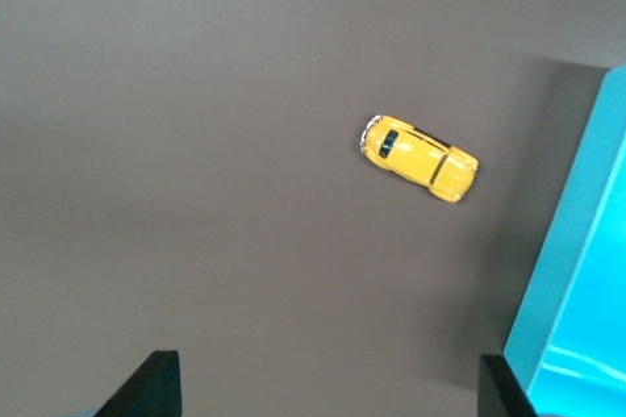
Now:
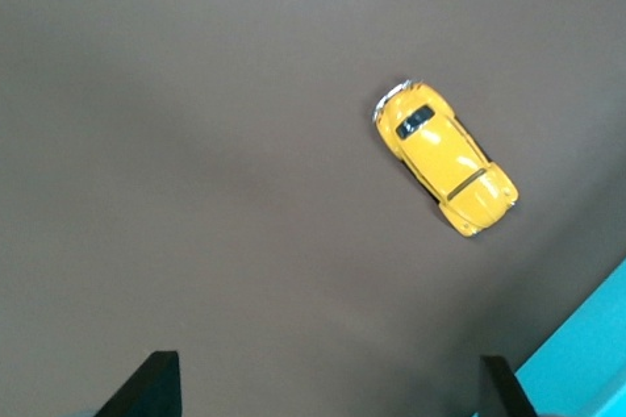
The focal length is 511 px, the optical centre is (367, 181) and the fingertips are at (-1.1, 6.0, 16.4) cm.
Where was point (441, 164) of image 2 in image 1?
[418, 162]
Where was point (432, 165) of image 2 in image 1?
[411, 165]
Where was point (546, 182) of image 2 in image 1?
[493, 144]
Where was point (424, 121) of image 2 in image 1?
[395, 139]
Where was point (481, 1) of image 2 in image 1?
[398, 45]
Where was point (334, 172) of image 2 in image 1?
[351, 197]
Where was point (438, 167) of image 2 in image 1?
[417, 165]
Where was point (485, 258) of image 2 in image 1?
[475, 210]
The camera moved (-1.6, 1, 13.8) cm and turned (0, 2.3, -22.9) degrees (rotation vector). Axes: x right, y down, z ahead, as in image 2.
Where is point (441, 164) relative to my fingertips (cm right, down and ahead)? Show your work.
Same point in image 1: (418, 162)
Lens distortion: small
Without the rotation = (418, 162) rotated by (0, -2.3, 22.9) degrees = (401, 179)
Disparity in x = 401 - 441 = -40 px
Pixels from centre = 401 - 367 = 34 px
Depth = (focal length · move right - pixels from centre · move ahead) / disparity = (511 · (-1.6) - 34 · 13.8) / (-40) = (-817.6 - 469.2) / (-40) = -1286.8 / (-40) = 32.2 cm
Right of the camera = (x - centre x) · depth / focal length = (441 - 367) · 32.2 / 511 = 4.7 cm
Down from the camera = (y - centre y) · depth / focal length = (164 - 181) · 32.2 / 511 = -1.1 cm
From the fingertips = (right, down, depth) - fingertips = (4.7, -1.1, 32.2) - (-1.1, 6.0, 16.4) = (5.8, -7.1, 15.8) cm
Between the fingers? no
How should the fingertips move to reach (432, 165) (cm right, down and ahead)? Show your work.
Same point in image 1: (411, 165)
Lens distortion: small
Without the rotation = (411, 165) rotated by (0, -2.3, 22.9) degrees = (394, 179)
Disparity in x = 394 - 432 = -38 px
Pixels from centre = 394 - 367 = 27 px
Depth = (focal length · move right - pixels from centre · move ahead) / disparity = (511 · (-1.6) - 27 · 13.8) / (-38) = (-817.6 - 372.6) / (-38) = -1190.2 / (-38) = 31.3 cm
Right of the camera = (x - centre x) · depth / focal length = (432 - 367) · 31.3 / 511 = 4.0 cm
Down from the camera = (y - centre y) · depth / focal length = (165 - 181) · 31.3 / 511 = -1.0 cm
From the fingertips = (right, down, depth) - fingertips = (4.0, -1.0, 31.3) - (-1.1, 6.0, 16.4) = (5.1, -7.0, 14.9) cm
Between the fingers? no
